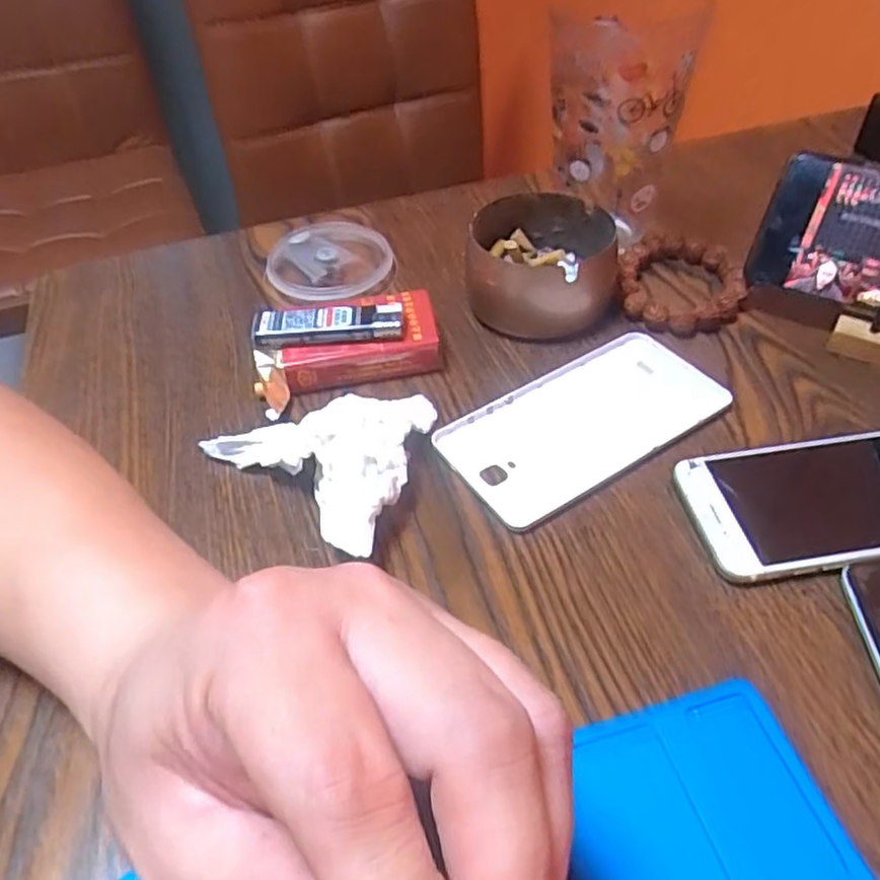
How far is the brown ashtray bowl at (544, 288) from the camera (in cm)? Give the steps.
Endpoints: (464, 266), (619, 266)
Actual span: about 9.1 cm
Span in pixels = 619 - 464 = 155 px
Focal length: about 710 px
Distance = focal length * actual span / span in pixels = 710 * 9.1 / 155 = 41.7 cm
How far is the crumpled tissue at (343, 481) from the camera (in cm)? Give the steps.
Endpoints: (201, 450), (406, 450)
Actual span: about 10.0 cm
Span in pixels = 406 - 201 = 205 px
Distance = focal length * actual span / span in pixels = 710 * 10.0 / 205 = 34.6 cm
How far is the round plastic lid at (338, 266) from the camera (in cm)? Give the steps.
Endpoints: (265, 276), (392, 248)
Actual span: about 8.4 cm
Span in pixels = sqrt((392 - 265)^2 + (276 - 248)^2) = 130 px
Distance = focal length * actual span / span in pixels = 710 * 8.4 / 130 = 45.9 cm
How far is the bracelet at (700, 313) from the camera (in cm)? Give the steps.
Endpoints: (619, 283), (745, 283)
Actual span: about 7.6 cm
Span in pixels = 745 - 619 = 126 px
Distance = focal length * actual span / span in pixels = 710 * 7.6 / 126 = 42.8 cm
